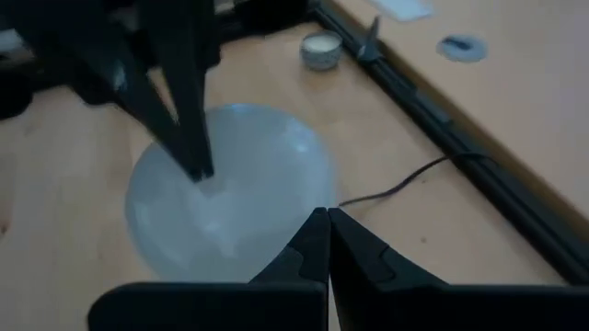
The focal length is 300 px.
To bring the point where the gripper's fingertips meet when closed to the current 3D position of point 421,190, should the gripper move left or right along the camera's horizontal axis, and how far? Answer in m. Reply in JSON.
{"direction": "right", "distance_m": 0.122}

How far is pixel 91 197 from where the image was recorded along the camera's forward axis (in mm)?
327

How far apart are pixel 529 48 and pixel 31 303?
0.704 metres

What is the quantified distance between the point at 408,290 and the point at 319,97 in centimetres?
38.5

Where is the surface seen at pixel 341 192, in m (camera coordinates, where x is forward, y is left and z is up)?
(0.321, -0.048, -0.027)

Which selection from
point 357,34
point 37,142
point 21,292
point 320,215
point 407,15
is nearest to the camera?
point 320,215

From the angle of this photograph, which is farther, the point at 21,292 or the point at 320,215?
the point at 21,292

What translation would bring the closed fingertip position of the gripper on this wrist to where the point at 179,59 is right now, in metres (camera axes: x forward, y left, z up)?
(0.005, 0.056, 0.060)

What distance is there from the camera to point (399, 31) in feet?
1.660

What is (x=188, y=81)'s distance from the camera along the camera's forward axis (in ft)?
0.381

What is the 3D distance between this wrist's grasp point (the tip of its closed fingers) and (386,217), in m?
0.211

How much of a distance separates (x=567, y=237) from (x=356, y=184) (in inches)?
7.63

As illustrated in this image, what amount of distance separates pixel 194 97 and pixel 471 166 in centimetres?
30.4

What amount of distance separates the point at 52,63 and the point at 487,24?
61.5cm

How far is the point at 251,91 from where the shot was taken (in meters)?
0.425

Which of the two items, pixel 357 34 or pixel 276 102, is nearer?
pixel 276 102

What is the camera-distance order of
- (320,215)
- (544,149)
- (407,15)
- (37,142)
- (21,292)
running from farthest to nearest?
1. (407,15)
2. (37,142)
3. (544,149)
4. (21,292)
5. (320,215)

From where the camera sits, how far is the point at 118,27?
114mm

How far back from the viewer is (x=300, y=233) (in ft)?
0.270

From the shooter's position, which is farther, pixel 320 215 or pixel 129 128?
pixel 129 128

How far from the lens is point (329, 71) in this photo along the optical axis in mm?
447

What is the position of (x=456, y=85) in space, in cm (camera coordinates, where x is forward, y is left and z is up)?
(42.0, -22.5, 11.5)

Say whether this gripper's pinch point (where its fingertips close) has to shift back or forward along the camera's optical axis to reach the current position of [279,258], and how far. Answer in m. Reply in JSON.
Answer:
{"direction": "back", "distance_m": 0.041}

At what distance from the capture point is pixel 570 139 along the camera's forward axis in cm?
35.4

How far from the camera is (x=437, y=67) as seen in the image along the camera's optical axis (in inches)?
17.49

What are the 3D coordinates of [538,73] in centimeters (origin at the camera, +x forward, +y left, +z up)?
(42.9, -34.9, 13.6)

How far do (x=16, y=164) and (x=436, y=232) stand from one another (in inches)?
19.08
